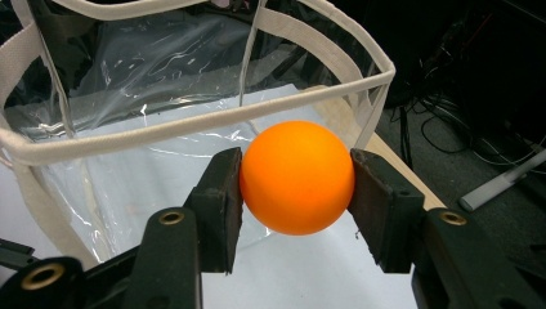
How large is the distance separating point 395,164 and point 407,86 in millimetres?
1269

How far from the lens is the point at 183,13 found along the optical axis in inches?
9.82

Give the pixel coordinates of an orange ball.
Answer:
(296, 175)

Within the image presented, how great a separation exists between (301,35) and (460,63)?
1.689m

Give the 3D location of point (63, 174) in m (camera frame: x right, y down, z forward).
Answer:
(-0.249, 0.025, 0.331)

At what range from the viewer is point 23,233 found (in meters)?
0.284

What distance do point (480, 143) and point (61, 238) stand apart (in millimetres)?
1860

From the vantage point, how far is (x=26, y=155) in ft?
0.351

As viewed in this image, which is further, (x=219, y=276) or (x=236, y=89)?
(x=236, y=89)

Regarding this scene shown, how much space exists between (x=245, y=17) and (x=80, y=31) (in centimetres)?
15.5

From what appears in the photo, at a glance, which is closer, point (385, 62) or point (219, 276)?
point (385, 62)

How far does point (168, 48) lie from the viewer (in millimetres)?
279

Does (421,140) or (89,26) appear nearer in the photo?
(89,26)

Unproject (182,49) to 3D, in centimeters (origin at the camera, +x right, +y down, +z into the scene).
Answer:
(-9.4, -10.9, 29.2)

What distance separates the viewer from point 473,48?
4.963ft

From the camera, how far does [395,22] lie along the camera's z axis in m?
1.282

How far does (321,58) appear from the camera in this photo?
0.312 m

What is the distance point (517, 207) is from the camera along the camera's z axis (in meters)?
1.280
